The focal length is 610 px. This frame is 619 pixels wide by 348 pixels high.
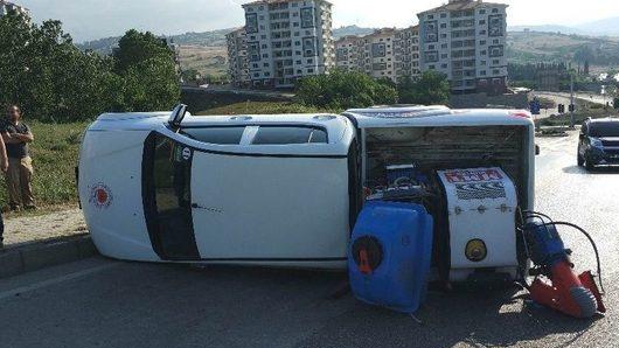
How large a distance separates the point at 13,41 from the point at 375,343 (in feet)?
152

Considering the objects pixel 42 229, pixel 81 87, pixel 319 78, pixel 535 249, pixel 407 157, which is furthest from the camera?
pixel 319 78

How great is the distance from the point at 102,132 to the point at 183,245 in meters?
1.51

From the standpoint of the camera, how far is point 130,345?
15.3ft

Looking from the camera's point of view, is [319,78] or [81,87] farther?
[319,78]

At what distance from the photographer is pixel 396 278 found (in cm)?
496

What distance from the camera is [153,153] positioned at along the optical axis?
6.32 m

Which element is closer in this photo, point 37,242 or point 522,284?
point 522,284

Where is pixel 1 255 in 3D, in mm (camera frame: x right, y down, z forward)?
(-3304, 871, 6532)

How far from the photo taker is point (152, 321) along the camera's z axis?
516cm

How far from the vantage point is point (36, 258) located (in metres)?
6.84

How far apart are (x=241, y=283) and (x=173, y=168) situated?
4.45ft

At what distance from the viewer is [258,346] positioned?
460 cm

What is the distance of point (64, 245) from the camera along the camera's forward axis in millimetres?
7129

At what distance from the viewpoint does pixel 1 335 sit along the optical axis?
16.0 feet

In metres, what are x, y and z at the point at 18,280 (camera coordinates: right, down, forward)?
(-3.06, 1.12, 6.39)

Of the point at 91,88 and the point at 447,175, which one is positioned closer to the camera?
the point at 447,175

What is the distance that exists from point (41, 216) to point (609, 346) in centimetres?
764

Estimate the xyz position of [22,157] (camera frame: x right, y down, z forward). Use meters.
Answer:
(-4.40, -0.26, 9.35)

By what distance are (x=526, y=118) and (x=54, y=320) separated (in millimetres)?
4723

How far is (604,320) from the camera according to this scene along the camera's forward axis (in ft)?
16.3

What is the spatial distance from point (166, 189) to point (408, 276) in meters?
2.72

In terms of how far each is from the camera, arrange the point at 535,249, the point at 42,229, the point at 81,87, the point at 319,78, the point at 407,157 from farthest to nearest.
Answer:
the point at 319,78 > the point at 81,87 > the point at 42,229 > the point at 407,157 > the point at 535,249
